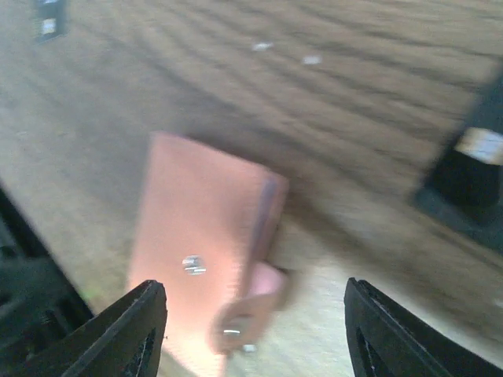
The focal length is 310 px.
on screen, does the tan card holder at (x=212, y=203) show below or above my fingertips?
Above.
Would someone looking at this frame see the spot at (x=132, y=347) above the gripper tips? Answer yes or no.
No.
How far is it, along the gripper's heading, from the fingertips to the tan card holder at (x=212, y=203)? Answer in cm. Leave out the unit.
4.5
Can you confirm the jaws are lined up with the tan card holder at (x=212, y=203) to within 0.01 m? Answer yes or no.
No.
